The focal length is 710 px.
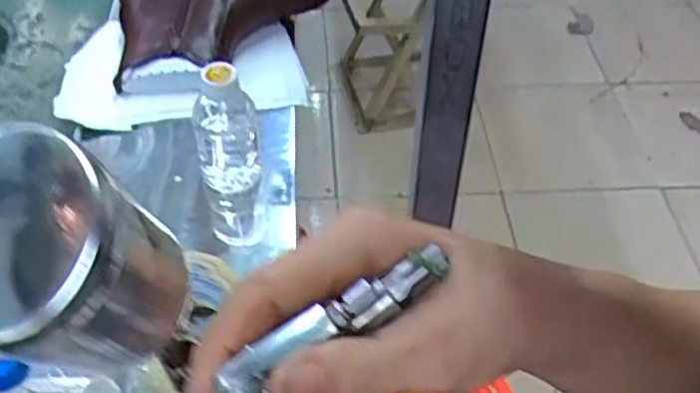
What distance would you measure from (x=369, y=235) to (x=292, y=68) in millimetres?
731

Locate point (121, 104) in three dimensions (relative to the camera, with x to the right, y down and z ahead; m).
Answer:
(-0.265, -0.107, 0.824)

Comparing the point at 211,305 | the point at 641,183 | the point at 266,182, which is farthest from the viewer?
the point at 641,183

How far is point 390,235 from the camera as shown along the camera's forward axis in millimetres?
251

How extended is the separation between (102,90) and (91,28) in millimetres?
186

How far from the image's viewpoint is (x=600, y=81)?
7.113 ft

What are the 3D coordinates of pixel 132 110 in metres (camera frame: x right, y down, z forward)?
(-0.251, -0.099, 0.818)

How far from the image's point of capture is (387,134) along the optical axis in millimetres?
2015

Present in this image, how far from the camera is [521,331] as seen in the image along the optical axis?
0.245 meters

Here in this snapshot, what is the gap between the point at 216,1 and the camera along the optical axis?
2.979 ft

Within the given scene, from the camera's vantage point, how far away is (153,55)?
83.8cm

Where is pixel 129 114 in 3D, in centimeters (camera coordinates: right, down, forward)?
(-25.4, -9.5, 81.7)

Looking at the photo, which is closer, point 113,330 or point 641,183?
point 113,330

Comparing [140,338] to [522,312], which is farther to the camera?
[522,312]

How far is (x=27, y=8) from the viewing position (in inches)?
40.38

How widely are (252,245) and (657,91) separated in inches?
66.64

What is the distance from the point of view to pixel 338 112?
8.656 feet

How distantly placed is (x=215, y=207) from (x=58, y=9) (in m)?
0.476

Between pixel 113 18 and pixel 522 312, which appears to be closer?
pixel 522 312

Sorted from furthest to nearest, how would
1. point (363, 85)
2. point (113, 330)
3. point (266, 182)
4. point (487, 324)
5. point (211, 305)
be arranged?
point (363, 85) > point (266, 182) > point (211, 305) > point (487, 324) > point (113, 330)

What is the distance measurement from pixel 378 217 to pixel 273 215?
1.714 ft

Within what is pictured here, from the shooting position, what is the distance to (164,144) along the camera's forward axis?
72.0 cm

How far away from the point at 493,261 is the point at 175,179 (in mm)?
540
